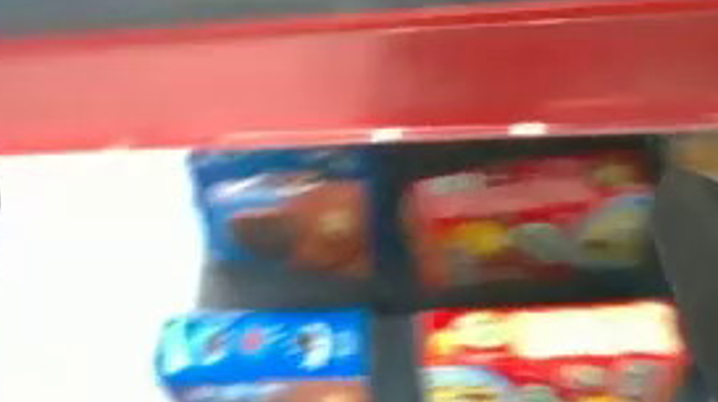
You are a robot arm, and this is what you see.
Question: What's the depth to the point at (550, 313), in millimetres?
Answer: about 537 mm

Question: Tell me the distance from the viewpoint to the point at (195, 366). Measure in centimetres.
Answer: about 52.6 cm

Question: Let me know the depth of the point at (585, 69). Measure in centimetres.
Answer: about 23.4 cm

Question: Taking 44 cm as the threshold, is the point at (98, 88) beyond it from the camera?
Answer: nope

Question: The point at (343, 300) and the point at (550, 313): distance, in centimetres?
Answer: about 15.4 cm

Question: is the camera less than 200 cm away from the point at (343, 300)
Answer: yep

